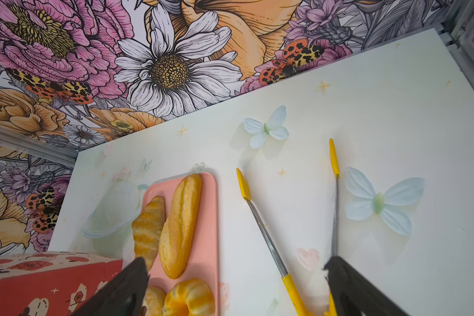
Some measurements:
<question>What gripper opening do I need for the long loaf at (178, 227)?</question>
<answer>About 0.063 metres.</answer>
